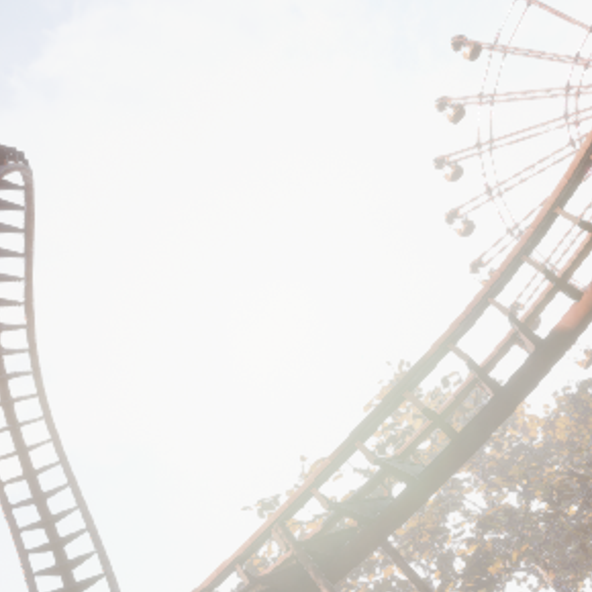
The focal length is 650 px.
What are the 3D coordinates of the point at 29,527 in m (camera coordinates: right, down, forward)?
(-8.39, 7.33, 19.79)

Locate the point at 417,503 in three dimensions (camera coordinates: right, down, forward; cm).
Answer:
(176, 307, 944)

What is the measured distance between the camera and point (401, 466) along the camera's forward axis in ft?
31.1

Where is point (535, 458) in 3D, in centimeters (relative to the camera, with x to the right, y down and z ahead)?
(2564, 1770, 7002)

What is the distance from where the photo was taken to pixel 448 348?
9.09 meters

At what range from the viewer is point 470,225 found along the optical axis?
61551 millimetres

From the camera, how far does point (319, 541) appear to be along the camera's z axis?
991 cm

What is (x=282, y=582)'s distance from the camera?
10.0 m

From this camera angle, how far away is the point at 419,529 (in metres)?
42.2

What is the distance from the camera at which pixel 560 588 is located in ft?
164

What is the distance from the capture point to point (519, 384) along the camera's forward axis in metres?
9.39

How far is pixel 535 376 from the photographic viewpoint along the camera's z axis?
939cm
